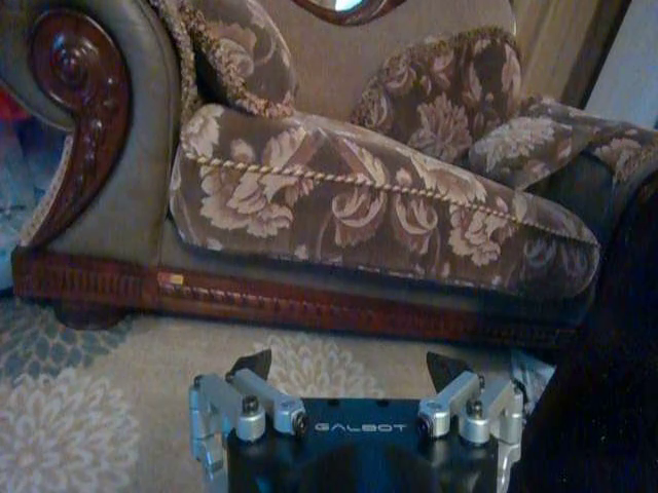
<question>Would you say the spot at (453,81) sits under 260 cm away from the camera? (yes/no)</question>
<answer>yes</answer>
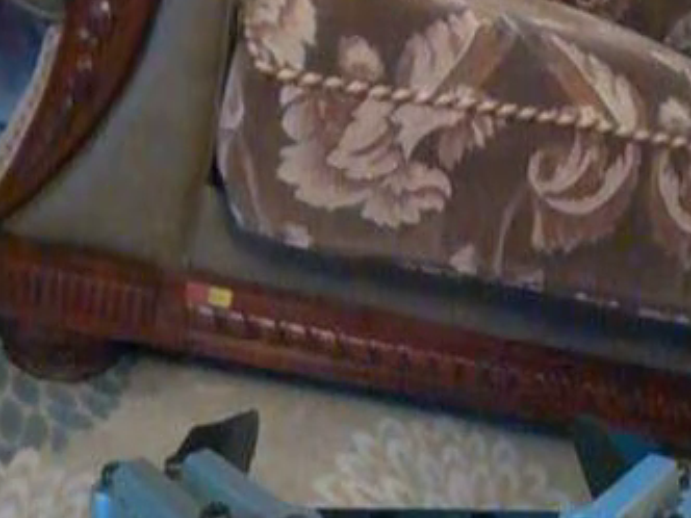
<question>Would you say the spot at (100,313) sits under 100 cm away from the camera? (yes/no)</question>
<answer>yes</answer>
